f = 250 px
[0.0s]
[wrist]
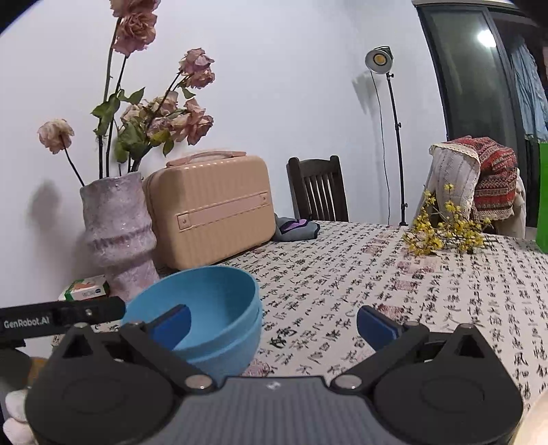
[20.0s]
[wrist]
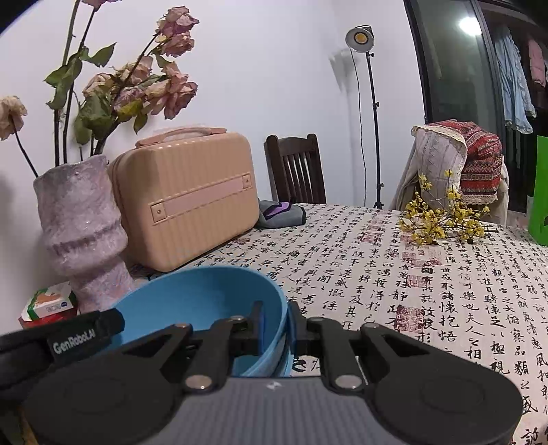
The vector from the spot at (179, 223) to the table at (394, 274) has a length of 38.7 cm.
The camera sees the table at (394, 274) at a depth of 38.5 cm.
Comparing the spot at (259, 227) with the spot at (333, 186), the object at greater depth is the spot at (333, 186).
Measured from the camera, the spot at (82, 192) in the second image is 25.9 cm away.
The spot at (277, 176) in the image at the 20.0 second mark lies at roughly 96.0 cm from the camera.
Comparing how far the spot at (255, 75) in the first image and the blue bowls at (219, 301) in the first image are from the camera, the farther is the spot at (255, 75) in the first image.
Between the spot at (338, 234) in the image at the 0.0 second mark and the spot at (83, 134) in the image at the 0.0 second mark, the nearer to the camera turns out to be the spot at (83, 134) in the image at the 0.0 second mark.
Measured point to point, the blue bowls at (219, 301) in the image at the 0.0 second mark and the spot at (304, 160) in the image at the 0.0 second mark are 94.4 cm apart.
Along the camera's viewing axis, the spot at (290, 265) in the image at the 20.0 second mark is 45.2 cm out.
